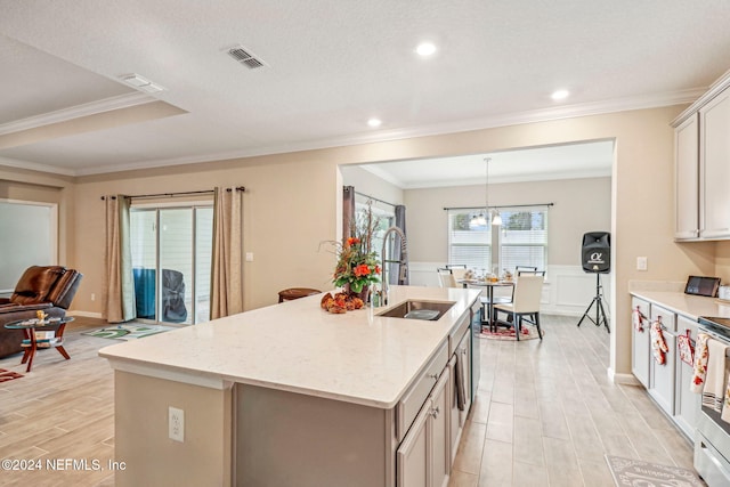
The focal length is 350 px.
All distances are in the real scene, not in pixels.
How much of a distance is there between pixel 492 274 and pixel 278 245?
348cm

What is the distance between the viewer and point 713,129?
2646 mm

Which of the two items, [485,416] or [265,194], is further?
[265,194]

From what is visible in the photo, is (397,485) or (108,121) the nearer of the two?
(397,485)

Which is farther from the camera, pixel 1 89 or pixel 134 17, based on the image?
pixel 1 89

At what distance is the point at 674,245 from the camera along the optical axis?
3217mm

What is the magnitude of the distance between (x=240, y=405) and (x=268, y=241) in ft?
12.5

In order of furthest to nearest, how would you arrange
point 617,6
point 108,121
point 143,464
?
point 108,121 > point 617,6 > point 143,464

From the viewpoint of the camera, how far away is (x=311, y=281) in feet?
15.4

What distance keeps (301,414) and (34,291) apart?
5565 millimetres

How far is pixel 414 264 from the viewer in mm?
8031

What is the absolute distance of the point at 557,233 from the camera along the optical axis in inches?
268

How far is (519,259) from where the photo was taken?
7105mm

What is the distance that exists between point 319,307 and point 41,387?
9.71ft

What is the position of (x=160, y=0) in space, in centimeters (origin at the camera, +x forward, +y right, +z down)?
(198, -114, -136)

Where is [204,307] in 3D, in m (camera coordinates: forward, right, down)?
(5.61, -2.54, 1.01)

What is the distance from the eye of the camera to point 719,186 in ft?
8.52

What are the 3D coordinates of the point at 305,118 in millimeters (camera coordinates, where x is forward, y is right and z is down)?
(3799, -643, -1348)

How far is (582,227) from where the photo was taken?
21.8 feet

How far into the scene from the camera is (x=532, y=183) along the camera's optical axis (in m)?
6.97

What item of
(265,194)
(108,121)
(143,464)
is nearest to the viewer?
(143,464)

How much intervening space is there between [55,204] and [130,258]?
1805 mm

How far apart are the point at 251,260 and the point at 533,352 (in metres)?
3.91
